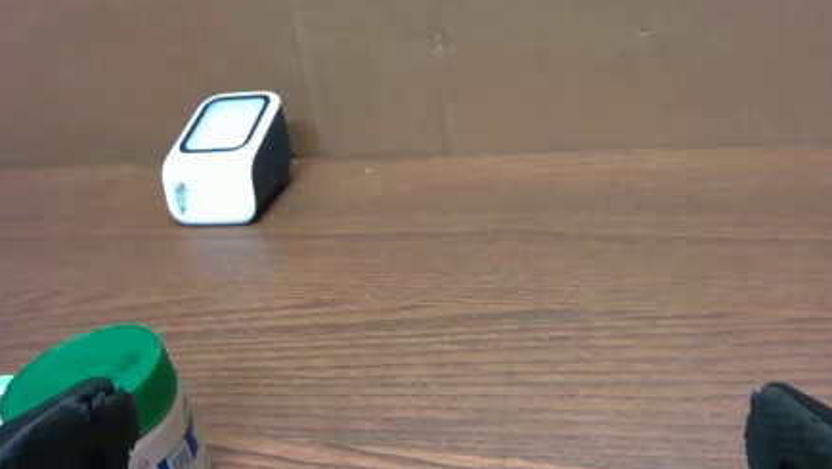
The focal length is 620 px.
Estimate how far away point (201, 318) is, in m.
0.441
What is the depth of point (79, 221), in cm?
61.7
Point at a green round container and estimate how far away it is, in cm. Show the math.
Pixel: (119, 351)
Edges: (25, 367), (177, 386)
Apparent span = sqrt((177 - 25)**2 + (386 - 367)**2) = 153 px
Actual span ~ 6.9 cm
Distance = focal length * actual span / apparent span = 620 * 6.9 / 153 = 28.0 cm
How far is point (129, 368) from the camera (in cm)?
26.5
